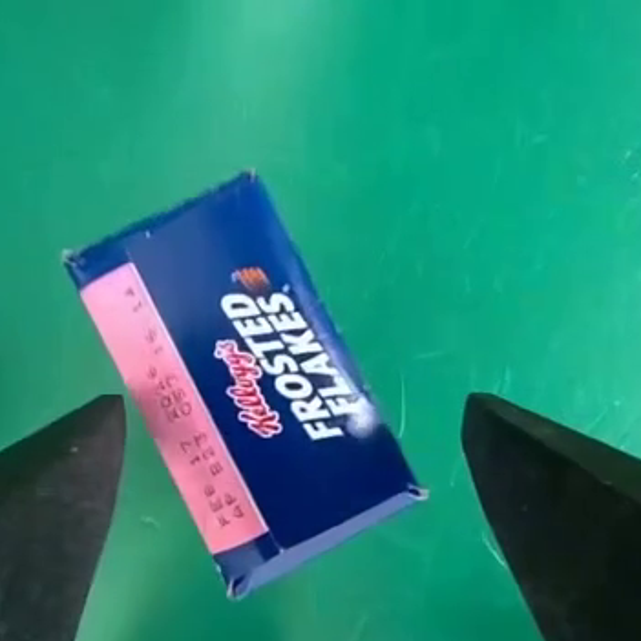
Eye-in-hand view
To center the gripper on the blue cereal box at x=247, y=384, go left or right?
Answer:
Left
